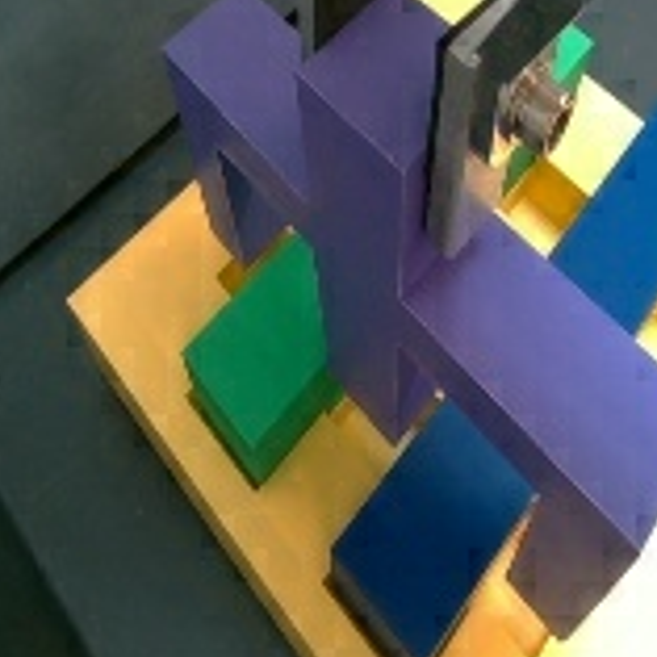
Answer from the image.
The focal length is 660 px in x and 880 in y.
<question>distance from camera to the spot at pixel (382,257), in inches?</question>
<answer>5.8in</answer>
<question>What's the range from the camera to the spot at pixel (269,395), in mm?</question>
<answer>216mm</answer>
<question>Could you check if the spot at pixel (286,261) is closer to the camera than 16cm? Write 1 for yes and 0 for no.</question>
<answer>0</answer>
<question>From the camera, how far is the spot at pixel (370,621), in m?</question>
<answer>0.204m</answer>
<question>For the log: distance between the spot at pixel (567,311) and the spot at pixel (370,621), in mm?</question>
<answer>100mm</answer>
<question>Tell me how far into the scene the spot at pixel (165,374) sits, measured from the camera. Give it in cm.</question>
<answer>25.2cm</answer>
